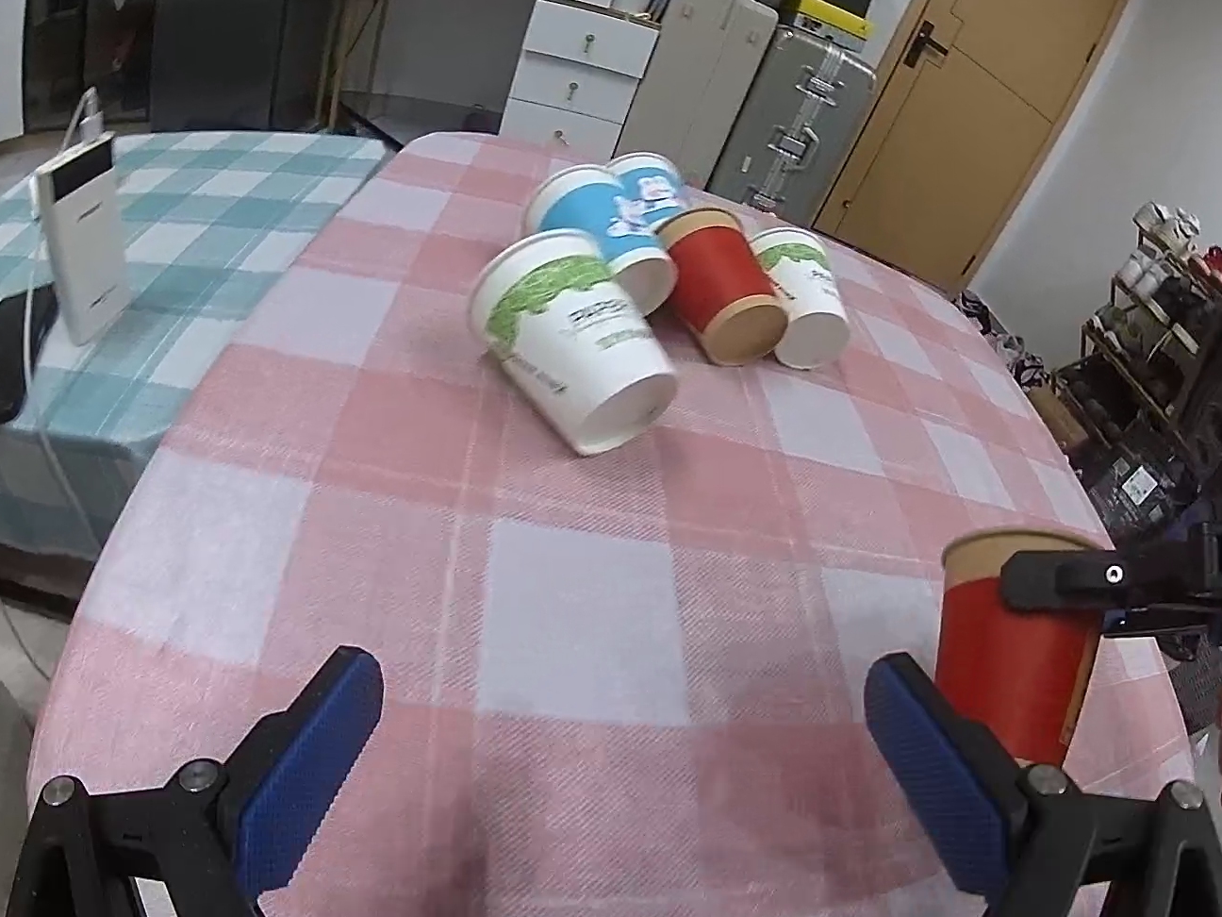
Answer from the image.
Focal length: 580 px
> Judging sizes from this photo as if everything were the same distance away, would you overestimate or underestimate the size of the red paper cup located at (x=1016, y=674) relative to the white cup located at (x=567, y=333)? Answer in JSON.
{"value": "overestimate"}
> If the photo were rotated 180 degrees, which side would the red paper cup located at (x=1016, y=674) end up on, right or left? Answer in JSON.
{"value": "left"}
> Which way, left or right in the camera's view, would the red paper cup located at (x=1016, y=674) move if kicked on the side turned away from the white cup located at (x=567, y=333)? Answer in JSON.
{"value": "left"}
